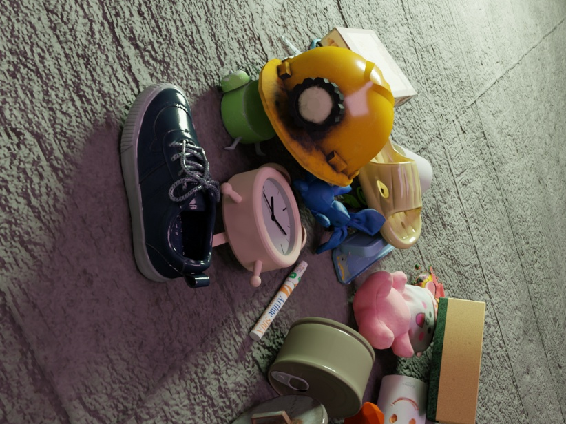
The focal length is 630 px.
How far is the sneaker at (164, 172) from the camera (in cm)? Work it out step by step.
Edge pixels: (159, 83), (188, 286)
True span across the view ≈ 22.6 cm
Apparent span = √((188 − 159)² + (286 − 83)²) = 205 px
Depth = focal length × true span ÷ apparent span = 630 × 22.6 ÷ 205 = 69.5 cm
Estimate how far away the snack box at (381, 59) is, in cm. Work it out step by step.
Edge pixels: (335, 27), (416, 94)
True span across the view ≈ 17.8 cm
Apparent span = √((416 − 335)² + (94 − 27)²) = 105 px
Depth = focal length × true span ÷ apparent span = 630 × 17.8 ÷ 105 = 106.8 cm
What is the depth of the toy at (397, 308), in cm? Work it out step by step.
Edge pixels: (353, 312), (437, 312)
True span across the view ≈ 14.2 cm
Apparent span = 437 − 353 = 84 px
Depth = focal length × true span ÷ apparent span = 630 × 14.2 ÷ 84 = 106.5 cm
